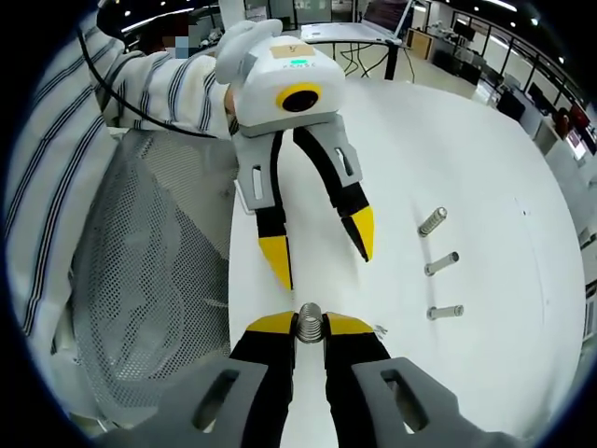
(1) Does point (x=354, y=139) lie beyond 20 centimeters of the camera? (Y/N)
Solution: Y
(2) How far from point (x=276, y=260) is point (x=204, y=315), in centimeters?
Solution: Approximately 15.3 centimeters.
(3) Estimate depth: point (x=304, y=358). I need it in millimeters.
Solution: I'd estimate 184 millimeters.
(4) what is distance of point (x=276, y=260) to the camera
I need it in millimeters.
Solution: About 154 millimeters.
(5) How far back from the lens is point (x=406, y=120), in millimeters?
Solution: 343 millimeters from the camera.
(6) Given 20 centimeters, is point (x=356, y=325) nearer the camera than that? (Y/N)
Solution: Y
